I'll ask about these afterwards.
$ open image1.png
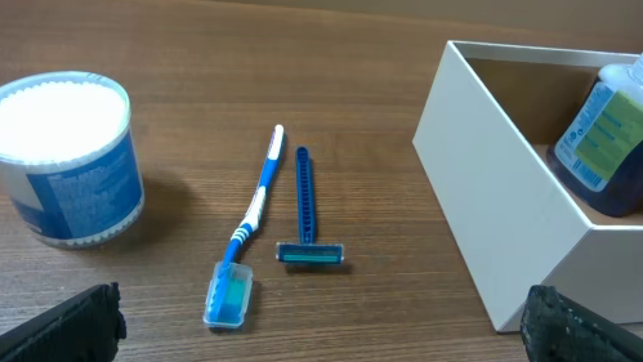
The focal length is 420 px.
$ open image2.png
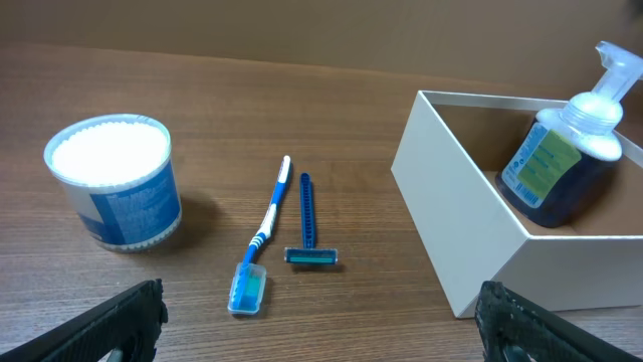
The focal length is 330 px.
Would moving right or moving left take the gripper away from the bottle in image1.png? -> Left.
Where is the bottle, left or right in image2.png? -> Right.
